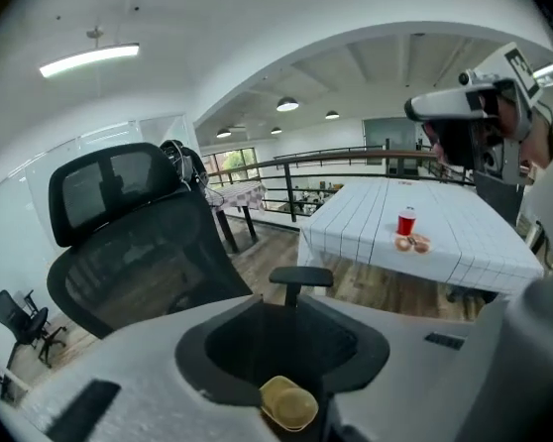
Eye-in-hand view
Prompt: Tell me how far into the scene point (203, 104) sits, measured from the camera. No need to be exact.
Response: That's 208 cm.

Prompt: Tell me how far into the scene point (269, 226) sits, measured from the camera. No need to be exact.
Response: That's 228 cm.

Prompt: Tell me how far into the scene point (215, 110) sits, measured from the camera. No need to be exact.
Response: That's 216 cm.

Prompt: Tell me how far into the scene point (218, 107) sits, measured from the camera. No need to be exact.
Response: That's 209 cm.

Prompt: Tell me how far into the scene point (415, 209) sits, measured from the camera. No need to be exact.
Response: That's 56 cm.

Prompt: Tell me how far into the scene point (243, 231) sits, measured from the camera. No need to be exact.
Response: That's 229 cm.

